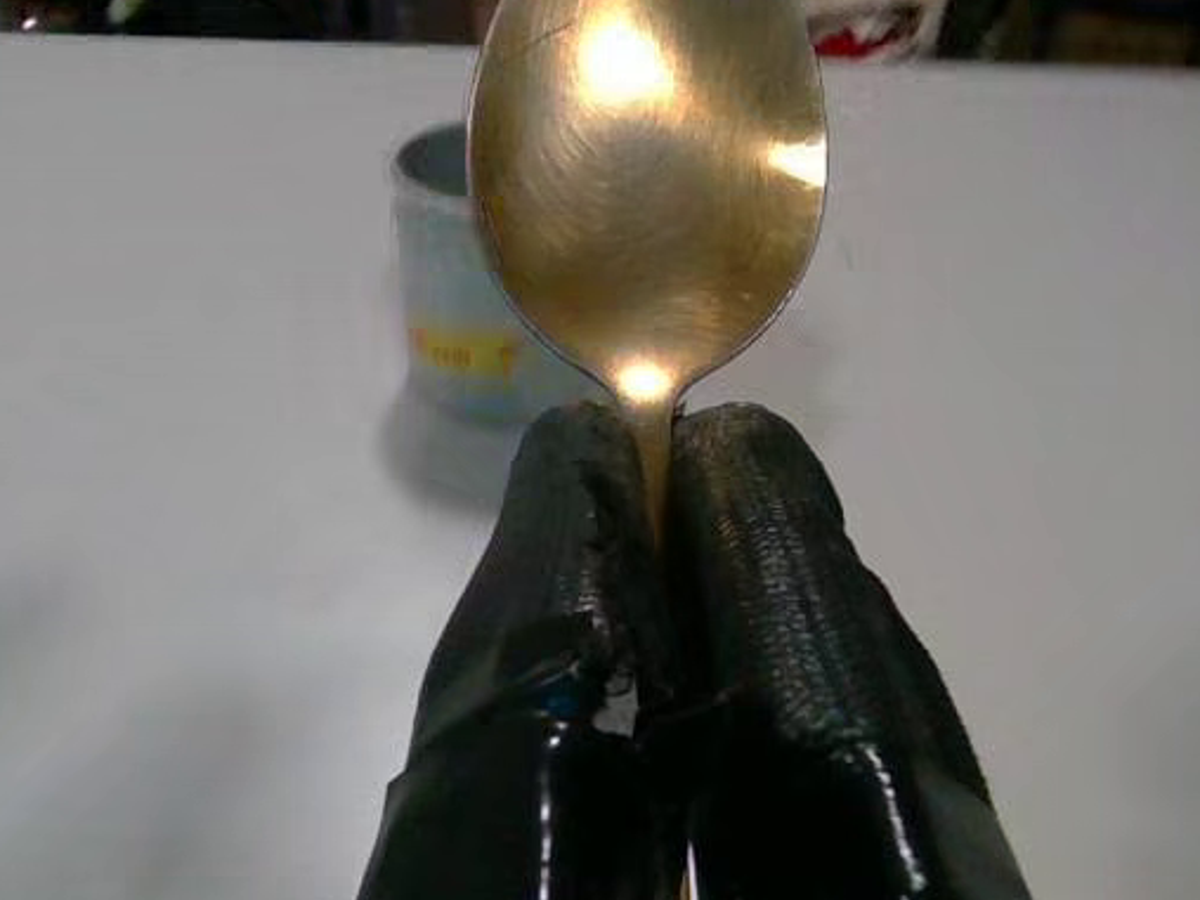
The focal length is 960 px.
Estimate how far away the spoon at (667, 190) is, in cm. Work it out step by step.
Real span ≈ 4.6 cm
Opposite edges: (474, 81), (803, 267)
Span in the image = sqrt((803 - 474)^2 + (267 - 81)^2) = 378 px
Distance = focal length * real span / span in the image = 960 * 4.6 / 378 = 11.7 cm
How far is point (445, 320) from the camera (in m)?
0.29
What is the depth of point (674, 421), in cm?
11.1
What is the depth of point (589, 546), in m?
0.07
